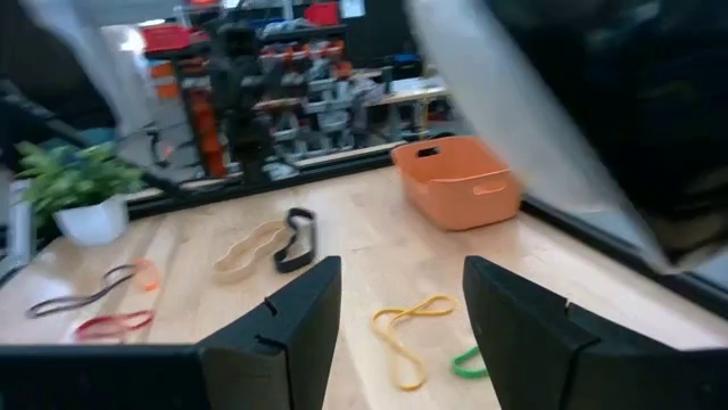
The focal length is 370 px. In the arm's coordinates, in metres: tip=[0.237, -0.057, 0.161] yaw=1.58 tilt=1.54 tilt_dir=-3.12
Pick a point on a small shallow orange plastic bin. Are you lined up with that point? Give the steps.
Small shallow orange plastic bin: at (461, 187)
Where the gripper would land if it went straight down: below the picture
Gap right in the picture ~ 0.091 m
Gap up in the picture ~ 0.332 m
Picture right, in the arm's axes = (cos(yaw), sin(yaw)) = (cos(1.58), sin(1.58)) = (-0.009, 1.000)
Picture up, in the arm's axes = (-sin(yaw), cos(yaw)) = (-1.000, -0.009)
Move = gap right * picture right + gap up * picture up = 0.091 * (-0.009, 1.000) + 0.332 * (-1.000, -0.009) = (-0.333, 0.088) m
Target = tip + move = (0.237, -0.057) + (-0.333, 0.088) = (-0.096, 0.031) m
Length of the move = sqrt((-0.333)**2 + 0.088**2) = 0.344 m
Lined up (within 0.02 m)? 0.344 >= 0.02, so no
